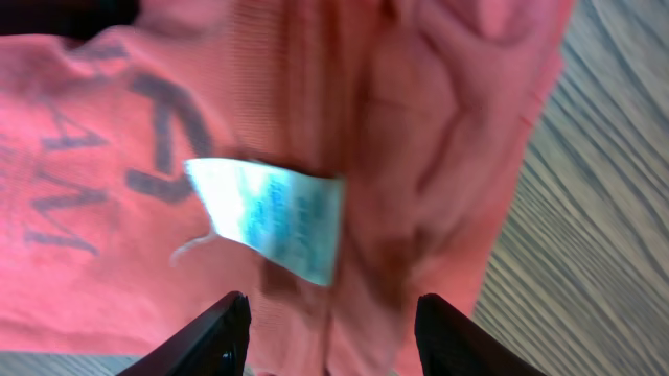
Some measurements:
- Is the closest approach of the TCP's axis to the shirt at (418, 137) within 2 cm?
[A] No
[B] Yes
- [A] No
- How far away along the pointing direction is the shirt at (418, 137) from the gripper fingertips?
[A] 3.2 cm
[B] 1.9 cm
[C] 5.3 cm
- [C] 5.3 cm
